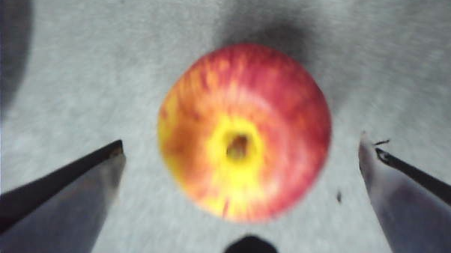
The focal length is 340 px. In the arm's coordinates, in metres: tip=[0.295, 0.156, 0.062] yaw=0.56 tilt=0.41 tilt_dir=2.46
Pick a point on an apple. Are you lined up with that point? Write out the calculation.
Apple: pixel (243, 132)
Spot straight below the gripper: (245, 150)
Offset right in the image ≈ 0.000 m
Offset up in the image ≈ 0.008 m
Image right, in the arm's axes = (cos(yaw), sin(yaw)) = (cos(0.56), sin(0.56)) = (0.847, 0.531)
Image up, in the arm's axes = (-sin(yaw), cos(yaw)) = (-0.531, 0.847)
Move = offset right · image right + offset up · image up = 0.000 · (0.847, 0.531) + 0.008 · (-0.531, 0.847) = (-0.004, 0.007) m
New position = tip + move = (0.295, 0.156) + (-0.004, 0.007) = (0.291, 0.163) m
Distance to move = √((-0.004)² + 0.007²) = 0.008 m
Lined up (within 0.02 m)? 0.008 < 0.02, so yes
